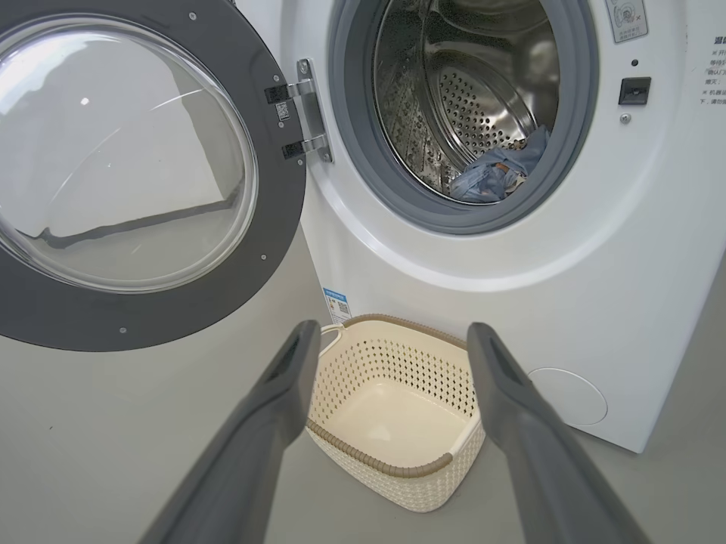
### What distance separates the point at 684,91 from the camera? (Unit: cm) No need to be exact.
About 25cm

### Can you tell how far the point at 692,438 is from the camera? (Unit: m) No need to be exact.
About 0.44m

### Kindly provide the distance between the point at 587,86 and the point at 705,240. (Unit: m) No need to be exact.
About 0.16m

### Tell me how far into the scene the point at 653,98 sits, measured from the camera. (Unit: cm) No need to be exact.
About 27cm

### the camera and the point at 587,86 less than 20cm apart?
Nope

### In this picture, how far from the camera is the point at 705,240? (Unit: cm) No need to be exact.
About 28cm

